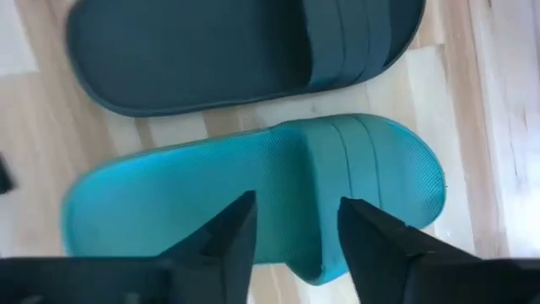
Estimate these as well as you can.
Which direction, right or left, do you sweep the black slide at (220,51) to get it farther from the gripper, as the camera sees it?
Answer: Left
Sliding a ruler held flat across the picture from its top edge downward, which of the teal slide at (228,181) or the black slide at (220,51) does the ruler reach first?
Answer: The black slide
